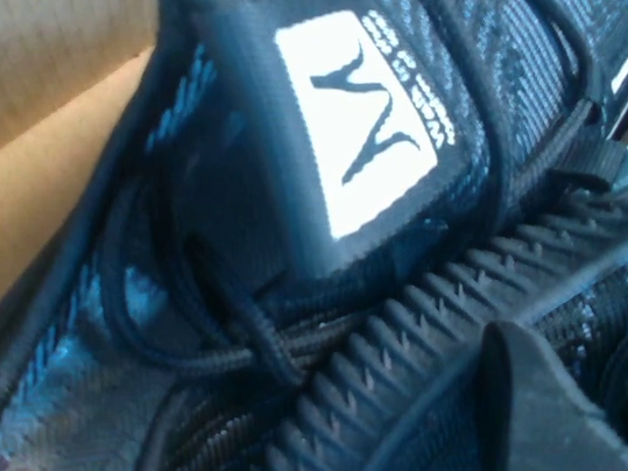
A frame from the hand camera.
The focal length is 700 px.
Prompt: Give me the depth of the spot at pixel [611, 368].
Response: 12 cm

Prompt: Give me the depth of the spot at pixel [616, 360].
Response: 12 cm

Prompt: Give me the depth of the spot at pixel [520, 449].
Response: 8 cm

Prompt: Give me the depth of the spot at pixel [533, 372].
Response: 9 cm

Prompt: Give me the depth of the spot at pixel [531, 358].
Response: 9 cm

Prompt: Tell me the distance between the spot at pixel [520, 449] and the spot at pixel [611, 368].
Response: 5 cm

